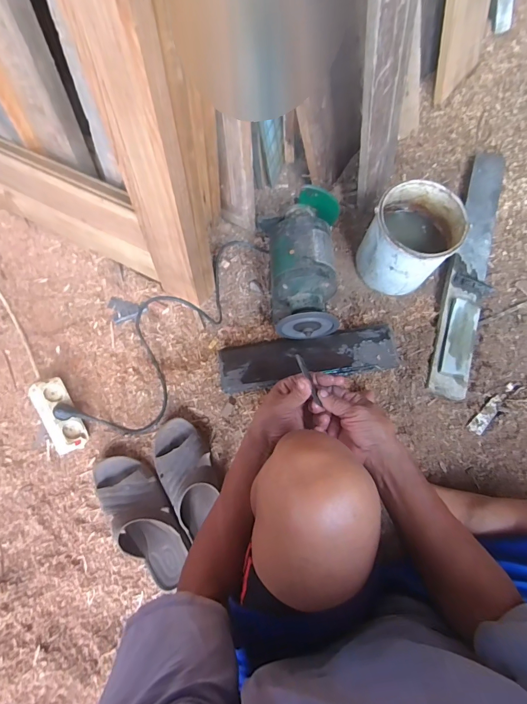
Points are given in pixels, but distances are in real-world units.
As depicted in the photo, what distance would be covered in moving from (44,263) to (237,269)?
0.487 metres

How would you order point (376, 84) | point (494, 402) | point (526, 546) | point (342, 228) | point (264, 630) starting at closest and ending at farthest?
point (264, 630) < point (526, 546) < point (376, 84) < point (494, 402) < point (342, 228)

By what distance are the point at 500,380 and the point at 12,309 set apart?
3.727ft

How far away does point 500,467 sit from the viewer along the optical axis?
2.464ft

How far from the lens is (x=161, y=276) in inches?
32.26

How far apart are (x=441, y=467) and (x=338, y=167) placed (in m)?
0.749

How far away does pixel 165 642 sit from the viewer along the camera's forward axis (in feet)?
1.122

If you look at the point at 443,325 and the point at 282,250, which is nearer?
the point at 282,250

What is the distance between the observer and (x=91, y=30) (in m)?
0.421

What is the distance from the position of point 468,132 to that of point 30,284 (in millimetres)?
1211

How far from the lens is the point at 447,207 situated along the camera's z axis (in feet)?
2.559

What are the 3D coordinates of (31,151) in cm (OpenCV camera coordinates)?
(-49.3, -42.5, 79.1)

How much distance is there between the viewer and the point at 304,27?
706 millimetres

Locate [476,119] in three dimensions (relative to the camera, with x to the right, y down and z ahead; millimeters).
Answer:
(577, -631, 1011)

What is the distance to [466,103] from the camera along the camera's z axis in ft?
3.336

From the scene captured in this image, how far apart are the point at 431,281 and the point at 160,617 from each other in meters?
0.842

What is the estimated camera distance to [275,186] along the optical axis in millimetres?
1001

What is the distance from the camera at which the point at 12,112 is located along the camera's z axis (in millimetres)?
743

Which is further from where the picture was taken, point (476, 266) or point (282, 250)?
point (476, 266)

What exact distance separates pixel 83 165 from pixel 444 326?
0.860m

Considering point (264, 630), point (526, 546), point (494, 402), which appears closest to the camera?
point (264, 630)

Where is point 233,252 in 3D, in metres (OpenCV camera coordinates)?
(-0.074, -0.243, 0.911)

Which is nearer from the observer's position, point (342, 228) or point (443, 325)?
point (443, 325)
